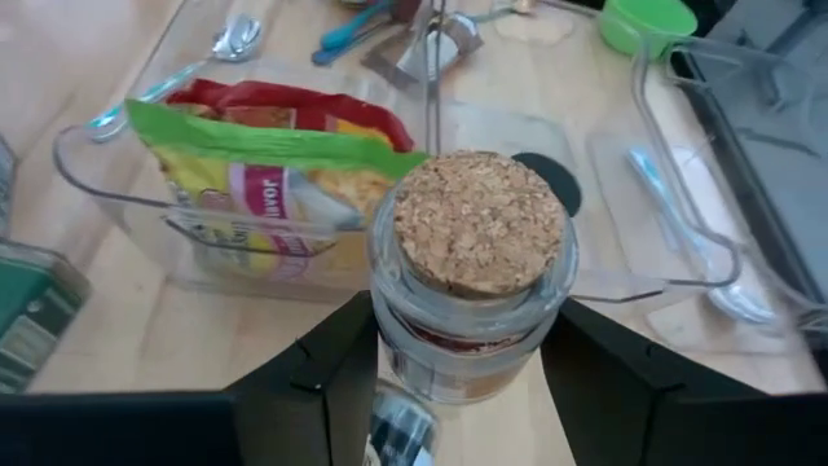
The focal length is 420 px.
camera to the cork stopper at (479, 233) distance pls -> 2.7 inches
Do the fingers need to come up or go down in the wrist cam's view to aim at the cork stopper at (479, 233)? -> Up
